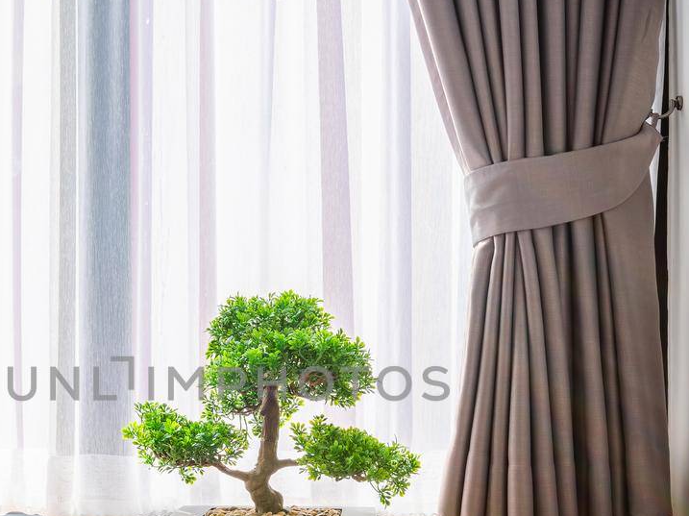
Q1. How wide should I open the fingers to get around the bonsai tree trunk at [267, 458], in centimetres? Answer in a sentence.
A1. To fit around the bonsai tree trunk at [267, 458], the fingers should spread 3.5 centimetres.

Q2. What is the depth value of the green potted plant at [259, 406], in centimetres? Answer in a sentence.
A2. The depth of the green potted plant at [259, 406] is 118.1 centimetres.

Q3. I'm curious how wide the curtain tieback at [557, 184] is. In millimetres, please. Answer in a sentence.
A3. The curtain tieback at [557, 184] has a width of 85 millimetres.

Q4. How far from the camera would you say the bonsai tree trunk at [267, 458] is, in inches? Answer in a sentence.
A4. The bonsai tree trunk at [267, 458] is at a depth of 47.1 inches.

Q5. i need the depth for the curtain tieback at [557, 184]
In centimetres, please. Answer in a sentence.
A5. The z-distance from the camera to the curtain tieback at [557, 184] is 130.2 centimetres.

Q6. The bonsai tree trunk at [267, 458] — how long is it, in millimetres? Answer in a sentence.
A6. The length of the bonsai tree trunk at [267, 458] is about 144 millimetres.

